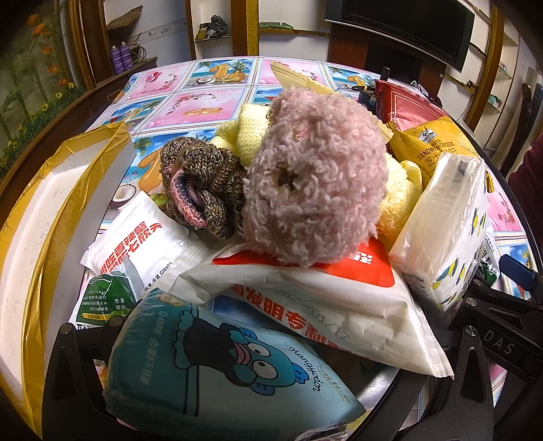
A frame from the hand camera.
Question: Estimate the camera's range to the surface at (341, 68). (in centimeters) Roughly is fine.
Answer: 37 centimeters.

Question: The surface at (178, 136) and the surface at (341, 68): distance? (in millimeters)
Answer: 406 millimeters.

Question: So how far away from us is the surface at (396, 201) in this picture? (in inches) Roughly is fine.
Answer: 3 inches.

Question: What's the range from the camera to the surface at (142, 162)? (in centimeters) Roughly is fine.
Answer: 18 centimeters.

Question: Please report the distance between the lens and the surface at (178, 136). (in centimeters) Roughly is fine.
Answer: 20 centimeters.

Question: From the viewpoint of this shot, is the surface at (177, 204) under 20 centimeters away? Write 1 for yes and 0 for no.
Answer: 1

